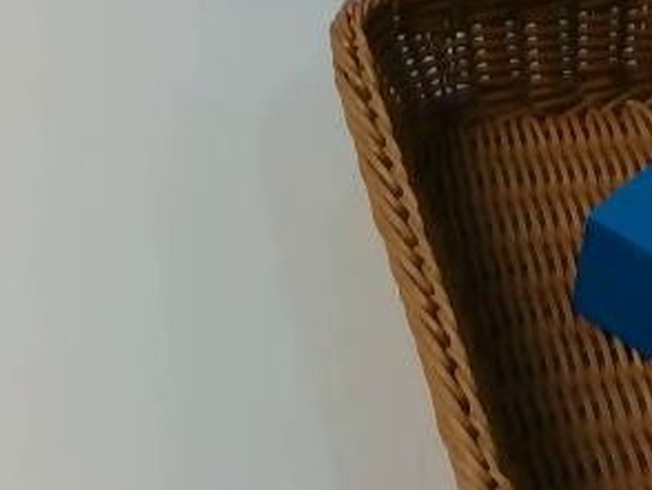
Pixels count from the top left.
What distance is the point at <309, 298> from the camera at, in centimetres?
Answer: 53.8
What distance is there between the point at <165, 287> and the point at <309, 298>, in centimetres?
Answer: 5.8
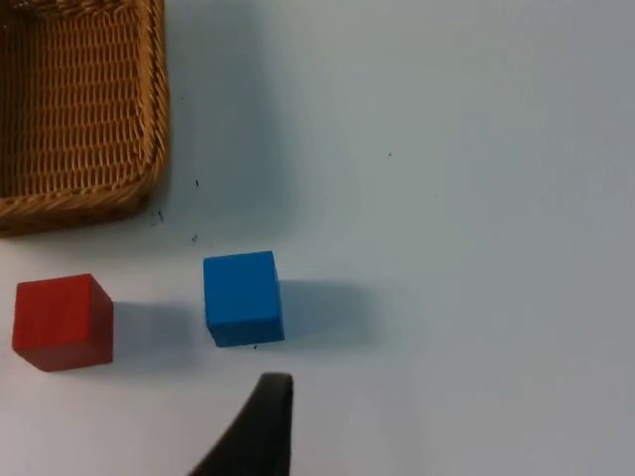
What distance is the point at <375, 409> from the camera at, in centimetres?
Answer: 42.1
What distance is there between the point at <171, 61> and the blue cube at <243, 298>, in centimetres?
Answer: 28.9
